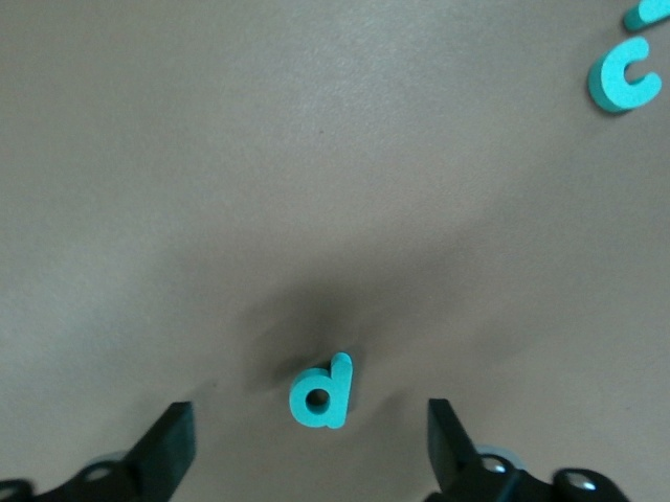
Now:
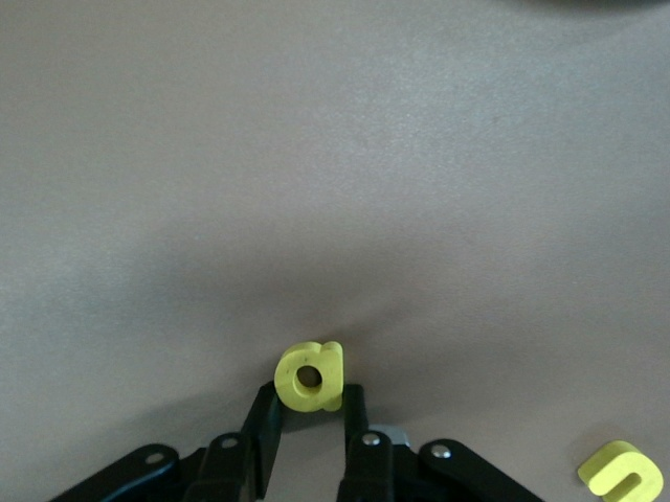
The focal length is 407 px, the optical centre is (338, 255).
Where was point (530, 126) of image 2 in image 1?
out of view
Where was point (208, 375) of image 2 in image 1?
out of view
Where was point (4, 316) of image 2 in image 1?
out of view
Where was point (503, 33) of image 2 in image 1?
out of view
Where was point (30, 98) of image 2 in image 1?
out of view
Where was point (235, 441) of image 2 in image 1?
on the gripper
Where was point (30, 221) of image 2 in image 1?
out of view
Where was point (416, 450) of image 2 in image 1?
on the gripper
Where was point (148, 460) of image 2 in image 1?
on the gripper
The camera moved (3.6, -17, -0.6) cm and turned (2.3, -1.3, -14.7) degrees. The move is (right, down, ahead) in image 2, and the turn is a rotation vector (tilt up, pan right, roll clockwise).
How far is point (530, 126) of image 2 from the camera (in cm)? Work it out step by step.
Match in image 1: out of view, so can't triangulate
Depth by eye: about 14.2 cm
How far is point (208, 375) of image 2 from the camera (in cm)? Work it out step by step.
Match in image 1: out of view, so can't triangulate
Depth by eye: about 15.4 cm
